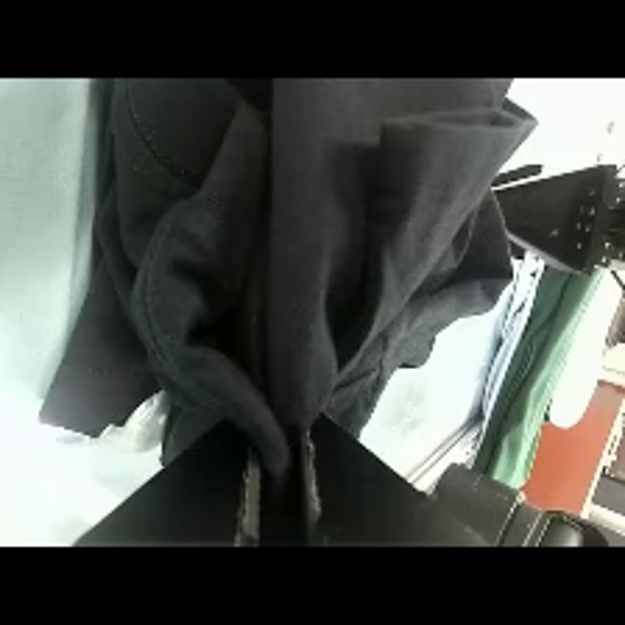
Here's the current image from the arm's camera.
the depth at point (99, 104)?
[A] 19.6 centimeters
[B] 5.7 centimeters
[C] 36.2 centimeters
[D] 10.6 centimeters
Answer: A
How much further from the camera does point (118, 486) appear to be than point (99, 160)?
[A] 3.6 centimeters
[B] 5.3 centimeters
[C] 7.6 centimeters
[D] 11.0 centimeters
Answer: B
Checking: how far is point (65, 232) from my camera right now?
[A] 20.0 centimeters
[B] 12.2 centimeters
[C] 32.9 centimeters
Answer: A
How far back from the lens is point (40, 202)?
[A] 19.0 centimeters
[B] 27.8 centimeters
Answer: A
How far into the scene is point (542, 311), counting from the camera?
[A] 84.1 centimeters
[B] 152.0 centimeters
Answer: A
